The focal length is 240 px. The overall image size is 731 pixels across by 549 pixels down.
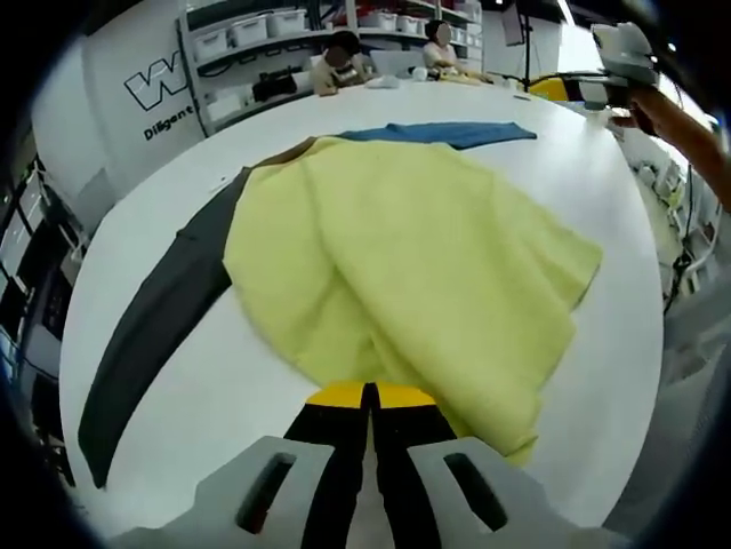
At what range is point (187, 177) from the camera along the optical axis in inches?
15.13

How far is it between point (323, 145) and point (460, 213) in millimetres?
236

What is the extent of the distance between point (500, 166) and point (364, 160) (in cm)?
18.1

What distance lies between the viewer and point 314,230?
7.47 inches

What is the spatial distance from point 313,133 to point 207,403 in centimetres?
45.4

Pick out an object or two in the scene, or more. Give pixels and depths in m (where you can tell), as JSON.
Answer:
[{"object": "white table", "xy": [229, 378], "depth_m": 0.128}, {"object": "blue sleeve", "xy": [451, 133], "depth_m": 0.346}, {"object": "dark grey sleeve", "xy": [154, 309]}, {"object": "garment", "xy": [423, 252], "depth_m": 0.163}]

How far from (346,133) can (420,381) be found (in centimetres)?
39.7

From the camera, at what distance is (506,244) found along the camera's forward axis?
160mm

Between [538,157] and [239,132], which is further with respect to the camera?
[239,132]

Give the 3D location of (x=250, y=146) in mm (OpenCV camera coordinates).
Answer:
(-252, -267, 413)

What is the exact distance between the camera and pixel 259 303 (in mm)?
154

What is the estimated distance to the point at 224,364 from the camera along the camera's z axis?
134 mm

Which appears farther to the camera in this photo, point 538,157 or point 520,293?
point 538,157

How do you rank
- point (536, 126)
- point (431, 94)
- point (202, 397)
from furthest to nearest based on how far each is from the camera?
point (431, 94) → point (536, 126) → point (202, 397)

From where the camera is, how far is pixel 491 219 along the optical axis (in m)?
0.18

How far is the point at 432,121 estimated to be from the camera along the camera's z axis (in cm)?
39.7

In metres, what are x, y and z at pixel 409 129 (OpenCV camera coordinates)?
(0.067, -0.250, 0.363)

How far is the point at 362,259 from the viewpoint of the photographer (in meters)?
0.15
